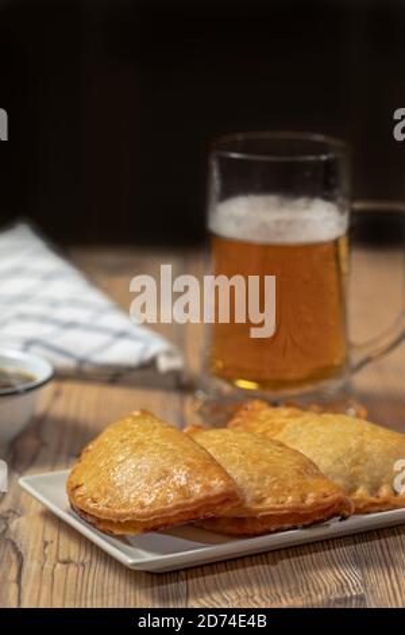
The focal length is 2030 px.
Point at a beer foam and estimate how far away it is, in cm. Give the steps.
Position in the image: (277, 219)
Opposite edges: (209, 218), (347, 222)
Apparent size = sqrt((347 - 209)^2 + (222 - 218)^2) = 138 px
Real size ≈ 8.6 cm
Distance = focal length * real size / apparent size = 2030 * 8.6 / 138 = 126.5 cm
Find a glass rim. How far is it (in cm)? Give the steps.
Position in the image: (281, 135)
Opposite edges: (211, 145), (351, 147)
Apparent size = sqrt((351 - 211)^2 + (147 - 145)^2) = 140 px
Real size ≈ 9.0 cm
Distance = focal length * real size / apparent size = 2030 * 9.0 / 140 = 130.5 cm
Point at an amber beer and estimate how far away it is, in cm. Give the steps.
Position in the image: (297, 291)
Opposite edges: (281, 199), (285, 388)
Apparent size = sqrt((285 - 281)^2 + (388 - 199)^2) = 189 px
Real size ≈ 11.9 cm
Distance = focal length * real size / apparent size = 2030 * 11.9 / 189 = 127.8 cm
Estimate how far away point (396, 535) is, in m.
1.111
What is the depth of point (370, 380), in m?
1.393
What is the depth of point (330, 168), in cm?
127.9
